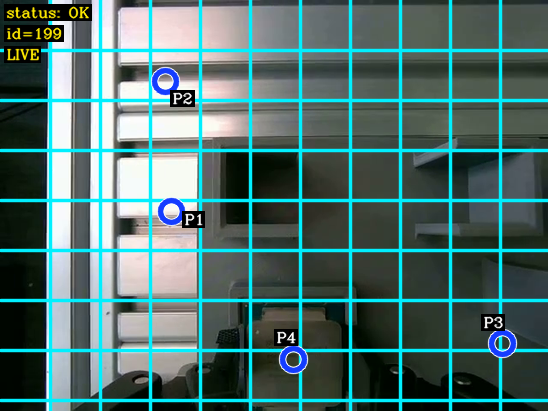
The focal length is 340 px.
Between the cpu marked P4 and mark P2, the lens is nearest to the cpu marked P4.
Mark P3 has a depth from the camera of 0.167 m.
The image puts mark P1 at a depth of 0.175 m.
